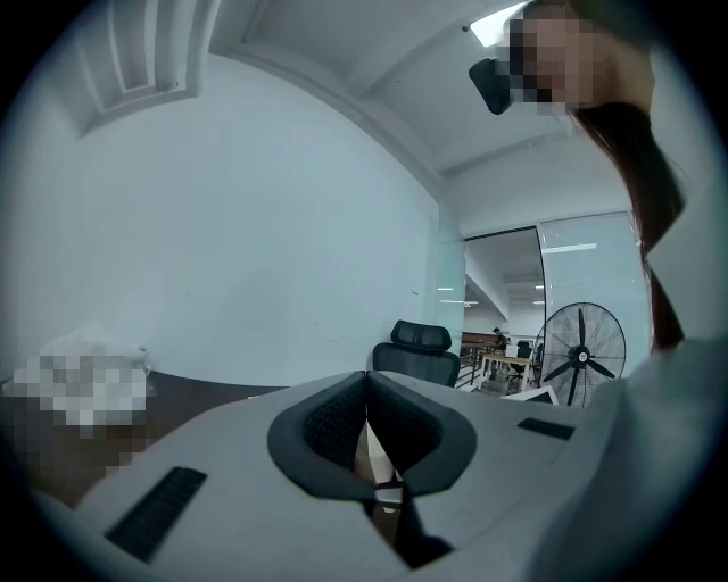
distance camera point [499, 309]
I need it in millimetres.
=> 4621
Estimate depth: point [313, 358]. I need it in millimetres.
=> 829
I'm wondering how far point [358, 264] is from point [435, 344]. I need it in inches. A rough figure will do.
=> 28
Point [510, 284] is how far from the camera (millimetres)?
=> 4769
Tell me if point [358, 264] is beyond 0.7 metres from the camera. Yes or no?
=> Yes.
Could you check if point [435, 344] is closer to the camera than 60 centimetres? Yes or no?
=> No.
